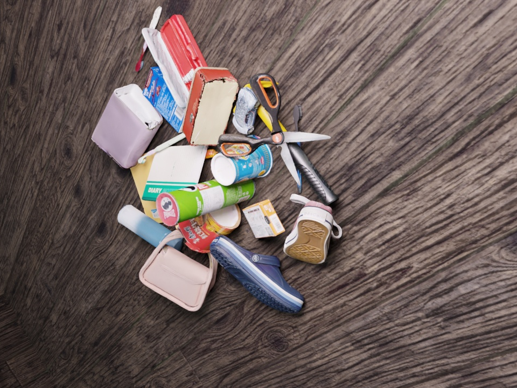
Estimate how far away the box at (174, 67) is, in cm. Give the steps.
Opposite edges: (144, 27), (185, 108)
Physical span across the view ~ 20.3 cm
Span in pixels = sqrt((185 - 144)**2 + (108 - 27)**2) = 91 px
Focal length ~ 490 px
Distance from the camera = focal length * physical span / span in pixels = 490 * 20.3 / 91 = 109.3 cm
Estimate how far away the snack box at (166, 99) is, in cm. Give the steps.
Opposite edges: (147, 75), (181, 130)
Physical span across the view ~ 15.9 cm
Span in pixels = sqrt((181 - 147)**2 + (130 - 75)**2) = 65 px
Distance from the camera = focal length * physical span / span in pixels = 490 * 15.9 / 65 = 119.9 cm
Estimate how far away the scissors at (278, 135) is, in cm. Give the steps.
Opposite edges: (217, 143), (301, 188)
Physical span across the view ~ 18.4 cm
Span in pixels = sqrt((301 - 217)**2 + (188 - 143)**2) = 95 px
Distance from the camera = focal length * physical span / span in pixels = 490 * 18.4 / 95 = 94.9 cm
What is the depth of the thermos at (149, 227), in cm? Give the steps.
Opposite edges: (119, 210), (180, 250)
Physical span across the view ~ 20.9 cm
Span in pixels = sqrt((180 - 119)**2 + (250 - 210)**2) = 73 px
Distance from the camera = focal length * physical span / span in pixels = 490 * 20.9 / 73 = 140.3 cm
